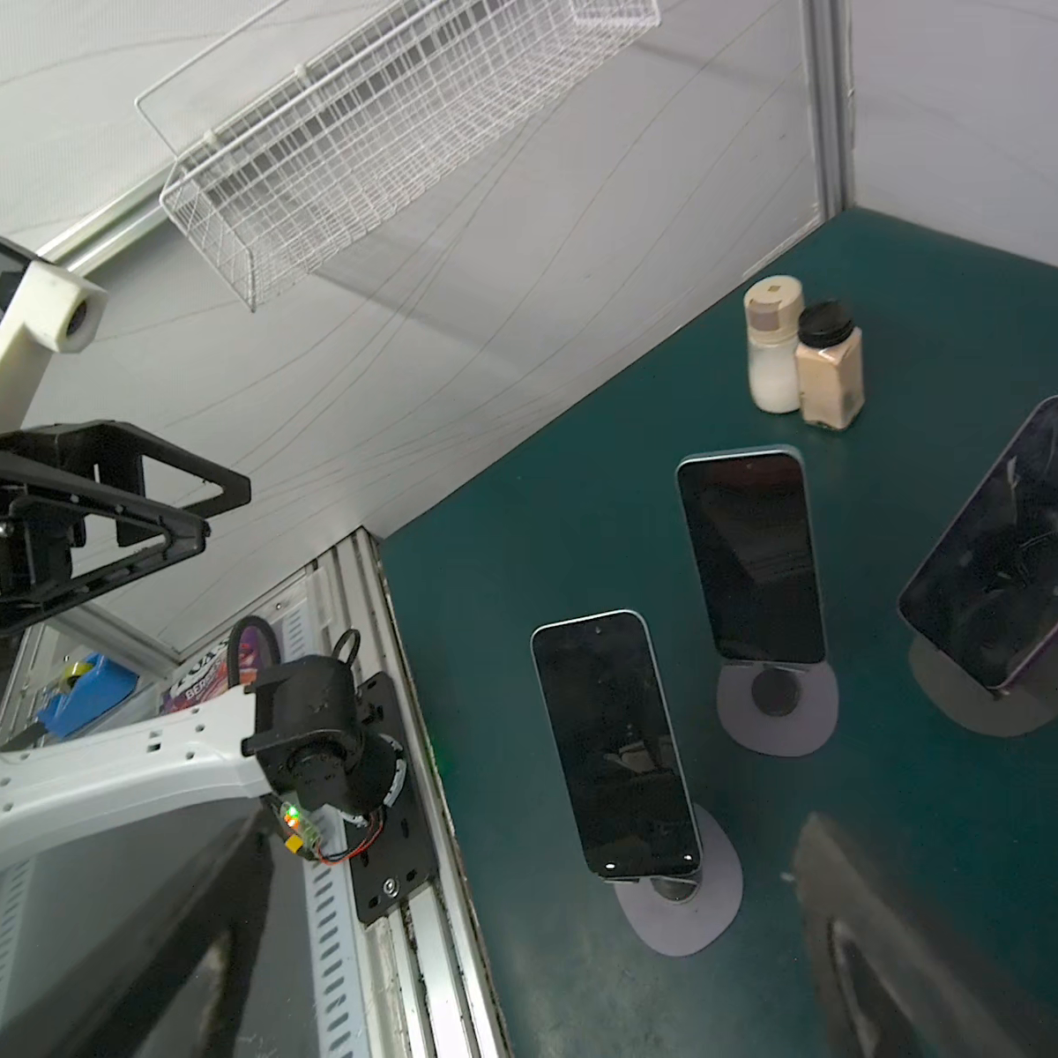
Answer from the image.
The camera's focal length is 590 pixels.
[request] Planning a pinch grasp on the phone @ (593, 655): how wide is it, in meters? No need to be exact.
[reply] 0.07m
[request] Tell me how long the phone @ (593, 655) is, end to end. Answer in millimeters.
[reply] 146mm
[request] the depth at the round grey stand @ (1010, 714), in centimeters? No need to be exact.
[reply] 37cm
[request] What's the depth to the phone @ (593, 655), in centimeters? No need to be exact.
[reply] 34cm
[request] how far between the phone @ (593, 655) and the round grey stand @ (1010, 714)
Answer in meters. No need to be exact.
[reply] 0.27m
